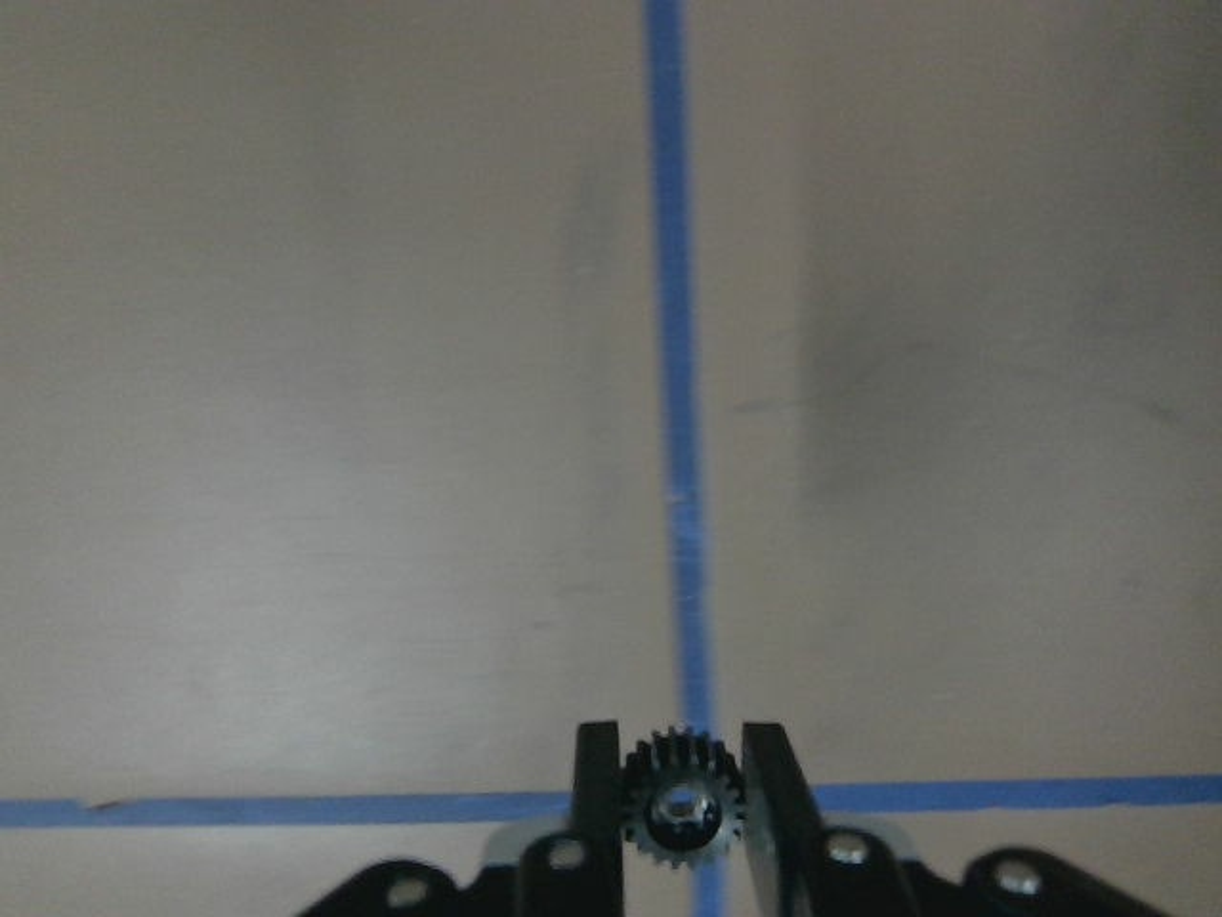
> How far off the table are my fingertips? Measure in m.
Around 0.096 m.
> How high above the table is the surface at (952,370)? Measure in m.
Around 0.000 m.
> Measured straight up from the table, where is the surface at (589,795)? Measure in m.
Around 0.127 m.
